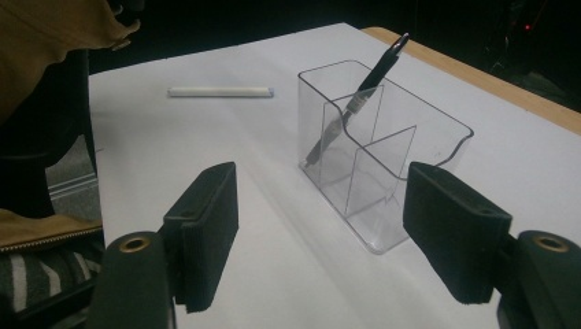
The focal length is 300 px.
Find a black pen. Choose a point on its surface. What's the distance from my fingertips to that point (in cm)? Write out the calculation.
Where the fingertips would meet: pixel (314, 181), depth ≈ 11.2 cm
Black pen: pixel (389, 58), depth ≈ 22.7 cm
Ahead = object depth − fingertip depth = 22.7 − 11.2 = 11.5 cm
Right of the fingertips ≈ 6.7 cm
Down from the fingertips ≈ -8.8 cm
Distance = √(ahead² + right² + down²) = √(11.5² + 6.7² + (-8.8)²) = 16.0 cm
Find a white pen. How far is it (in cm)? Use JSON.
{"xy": [176, 92], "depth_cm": 41.0}
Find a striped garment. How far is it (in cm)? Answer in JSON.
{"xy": [39, 273], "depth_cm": 23.2}
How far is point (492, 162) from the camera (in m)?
0.32
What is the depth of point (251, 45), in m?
0.55
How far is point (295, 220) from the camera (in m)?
0.26
